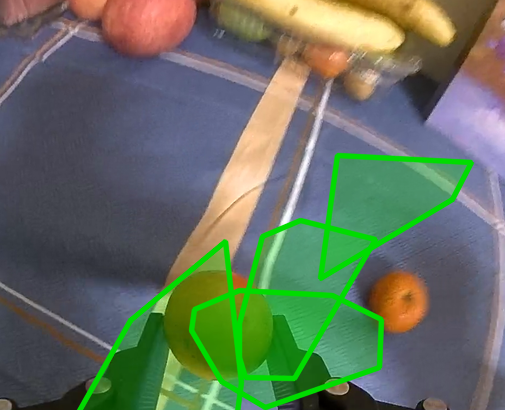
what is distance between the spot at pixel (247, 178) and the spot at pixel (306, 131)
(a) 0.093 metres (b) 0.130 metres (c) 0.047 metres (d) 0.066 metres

(d)

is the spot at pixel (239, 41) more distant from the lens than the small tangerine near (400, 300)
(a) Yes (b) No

(a)

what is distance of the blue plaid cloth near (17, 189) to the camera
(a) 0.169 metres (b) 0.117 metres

(a)

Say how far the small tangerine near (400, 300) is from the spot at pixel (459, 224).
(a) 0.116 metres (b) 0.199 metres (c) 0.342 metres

(a)

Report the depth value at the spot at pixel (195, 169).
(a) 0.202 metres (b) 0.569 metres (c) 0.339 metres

(a)

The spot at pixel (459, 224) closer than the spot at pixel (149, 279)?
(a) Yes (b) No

(b)

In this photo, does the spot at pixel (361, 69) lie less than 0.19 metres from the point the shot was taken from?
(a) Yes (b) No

(b)

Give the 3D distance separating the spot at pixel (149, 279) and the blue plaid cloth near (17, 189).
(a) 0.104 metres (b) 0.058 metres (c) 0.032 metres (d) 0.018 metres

(a)

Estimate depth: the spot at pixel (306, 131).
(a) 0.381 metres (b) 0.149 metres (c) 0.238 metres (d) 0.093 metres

(c)

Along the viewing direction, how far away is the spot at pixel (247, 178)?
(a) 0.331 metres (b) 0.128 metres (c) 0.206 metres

(c)

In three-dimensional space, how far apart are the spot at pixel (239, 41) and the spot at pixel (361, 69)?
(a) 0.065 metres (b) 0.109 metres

(b)

